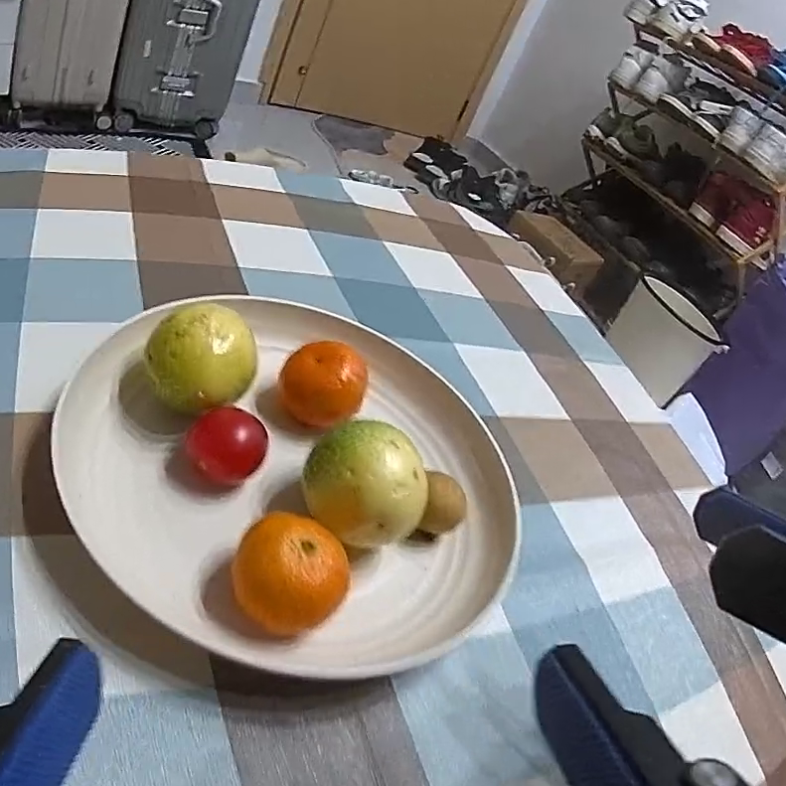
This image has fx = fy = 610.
1. Give the 3D distance separating the cream plate located at (137, 541) and the small brown kiwi located at (444, 505).
15.4cm
2. 8cm of clearance, enough for the red tomato located at (223, 446)?
yes
3. distance from camera to the cream plate located at (137, 541)?
26.7cm
4. What distance separates the red tomato located at (223, 446) from the shoe rack located at (710, 125)?
203.8cm
